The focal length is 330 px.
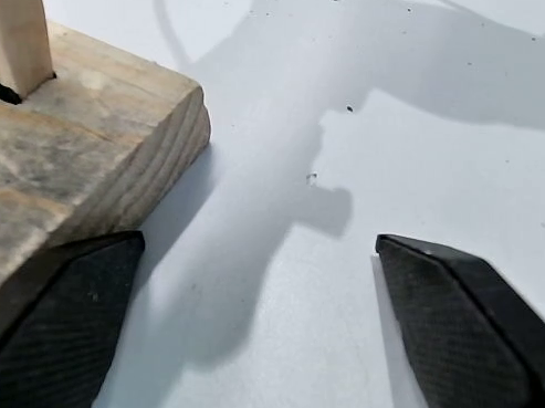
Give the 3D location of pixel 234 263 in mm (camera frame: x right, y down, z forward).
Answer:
(-11, 18, 99)

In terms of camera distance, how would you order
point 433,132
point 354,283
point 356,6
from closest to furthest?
1. point 354,283
2. point 433,132
3. point 356,6

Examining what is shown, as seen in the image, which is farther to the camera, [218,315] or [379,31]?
[379,31]

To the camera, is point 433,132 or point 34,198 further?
point 433,132

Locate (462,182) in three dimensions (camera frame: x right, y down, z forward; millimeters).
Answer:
(69, -7, 126)

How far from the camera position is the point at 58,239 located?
73 millimetres

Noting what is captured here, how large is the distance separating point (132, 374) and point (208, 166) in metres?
0.069

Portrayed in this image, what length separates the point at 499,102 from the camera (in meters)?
0.154

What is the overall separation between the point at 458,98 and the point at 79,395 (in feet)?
0.559

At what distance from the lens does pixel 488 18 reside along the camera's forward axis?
0.637 ft

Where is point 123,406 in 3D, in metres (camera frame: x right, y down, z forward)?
(-0.035, 0.048, 0.075)

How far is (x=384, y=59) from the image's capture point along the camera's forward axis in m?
0.165

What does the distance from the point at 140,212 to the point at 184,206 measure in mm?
14

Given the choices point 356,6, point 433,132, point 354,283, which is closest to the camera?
point 354,283

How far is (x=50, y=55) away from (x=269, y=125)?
74 millimetres

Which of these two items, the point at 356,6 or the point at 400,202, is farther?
the point at 356,6

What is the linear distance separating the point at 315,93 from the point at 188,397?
0.403 feet

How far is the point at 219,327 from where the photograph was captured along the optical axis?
88 mm

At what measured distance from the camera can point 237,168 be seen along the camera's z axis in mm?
119

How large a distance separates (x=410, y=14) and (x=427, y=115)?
0.260ft

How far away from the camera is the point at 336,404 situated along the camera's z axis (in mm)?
81

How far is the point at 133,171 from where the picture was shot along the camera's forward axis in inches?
3.51

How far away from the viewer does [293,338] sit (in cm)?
8.9
